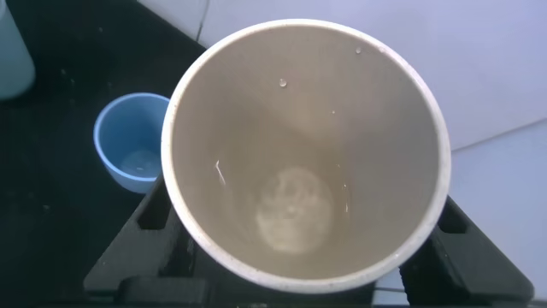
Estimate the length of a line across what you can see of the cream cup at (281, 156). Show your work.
Physical span ≈ 7.5 cm
Endpoints: (162, 156), (449, 156)
Span in the image = 449 - 162 = 287 px
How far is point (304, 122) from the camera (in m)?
0.122
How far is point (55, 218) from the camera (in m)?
0.265
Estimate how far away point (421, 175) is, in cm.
8.0
